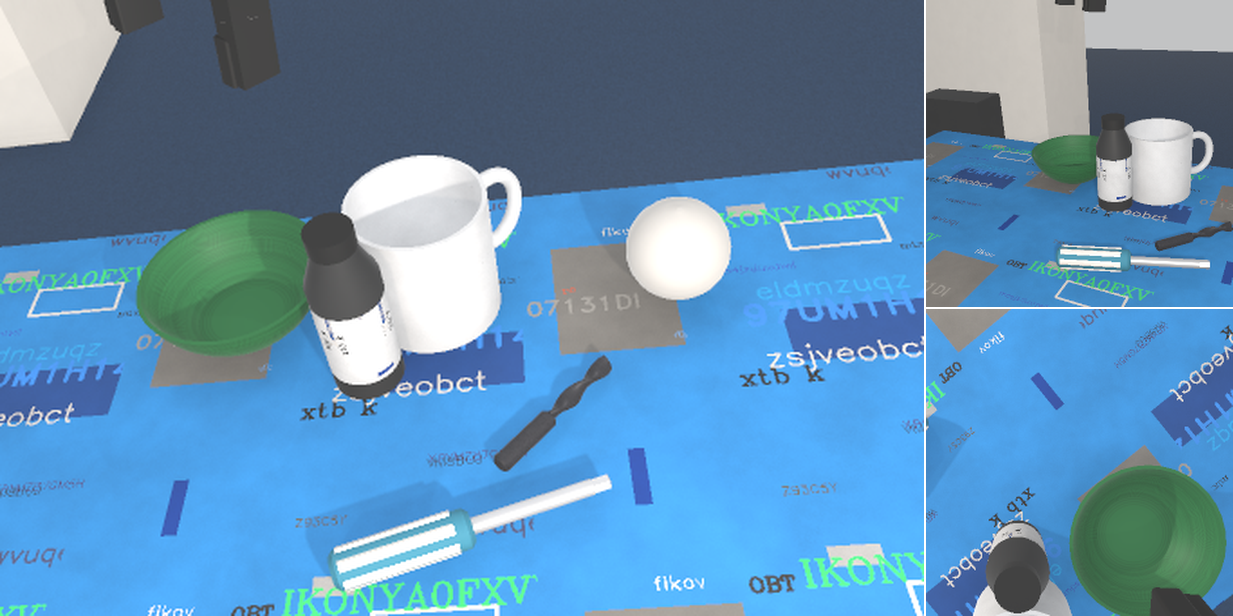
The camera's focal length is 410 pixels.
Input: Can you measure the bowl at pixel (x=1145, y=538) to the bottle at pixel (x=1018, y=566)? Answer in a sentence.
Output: Taking depth into account, the bowl at pixel (x=1145, y=538) and the bottle at pixel (x=1018, y=566) are 16.8 centimeters apart.
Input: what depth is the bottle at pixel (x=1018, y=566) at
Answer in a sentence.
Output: Relative to the camera, the bottle at pixel (x=1018, y=566) sits at a depth of 25.2 centimeters.
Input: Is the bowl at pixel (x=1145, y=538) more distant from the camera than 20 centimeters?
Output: Yep.
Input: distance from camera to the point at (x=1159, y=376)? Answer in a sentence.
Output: Relative to the camera, the point at (x=1159, y=376) sits at a depth of 39.0 centimeters.
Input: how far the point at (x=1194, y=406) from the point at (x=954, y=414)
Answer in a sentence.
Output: A string stretched from the point at (x=1194, y=406) to the point at (x=954, y=414) would measure 22.2 centimeters.
